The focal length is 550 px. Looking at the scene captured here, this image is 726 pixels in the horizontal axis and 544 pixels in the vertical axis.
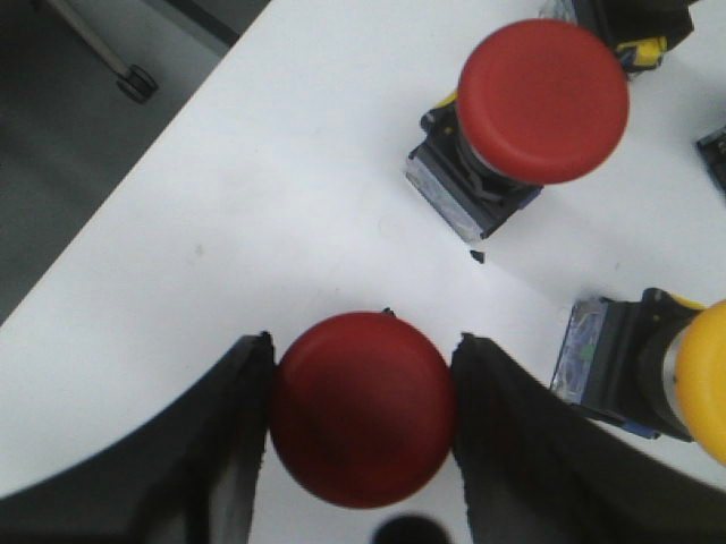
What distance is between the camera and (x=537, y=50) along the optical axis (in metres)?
0.12

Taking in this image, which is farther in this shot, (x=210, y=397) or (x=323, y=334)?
(x=323, y=334)

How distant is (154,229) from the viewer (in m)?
0.19

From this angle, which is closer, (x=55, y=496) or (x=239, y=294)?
(x=55, y=496)

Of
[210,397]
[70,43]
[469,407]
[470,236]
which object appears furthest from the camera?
[70,43]

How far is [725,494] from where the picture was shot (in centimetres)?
6.7

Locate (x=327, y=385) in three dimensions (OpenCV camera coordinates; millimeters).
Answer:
(-8, 28, 114)

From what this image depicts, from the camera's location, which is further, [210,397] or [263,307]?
[263,307]

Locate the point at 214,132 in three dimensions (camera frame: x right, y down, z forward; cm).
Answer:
(-5.2, -4.0, 19.4)

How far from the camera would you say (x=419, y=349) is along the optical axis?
117 millimetres

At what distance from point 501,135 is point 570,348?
3.68 inches

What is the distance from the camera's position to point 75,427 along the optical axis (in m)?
0.18

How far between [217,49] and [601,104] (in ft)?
3.15

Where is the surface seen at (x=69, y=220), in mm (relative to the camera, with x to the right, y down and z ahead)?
(-483, -44, 919)

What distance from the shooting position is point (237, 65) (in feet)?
0.65

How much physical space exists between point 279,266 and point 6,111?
969mm

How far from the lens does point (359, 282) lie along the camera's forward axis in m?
0.19

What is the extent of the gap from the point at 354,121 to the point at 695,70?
130 millimetres

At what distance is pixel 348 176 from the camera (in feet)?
0.64

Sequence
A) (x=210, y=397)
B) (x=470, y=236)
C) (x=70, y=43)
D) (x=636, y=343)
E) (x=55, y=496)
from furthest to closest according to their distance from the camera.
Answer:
(x=70, y=43), (x=470, y=236), (x=636, y=343), (x=210, y=397), (x=55, y=496)

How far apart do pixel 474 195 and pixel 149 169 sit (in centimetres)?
11.0

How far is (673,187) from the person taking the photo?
0.664 ft

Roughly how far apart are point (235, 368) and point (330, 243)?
0.09 m
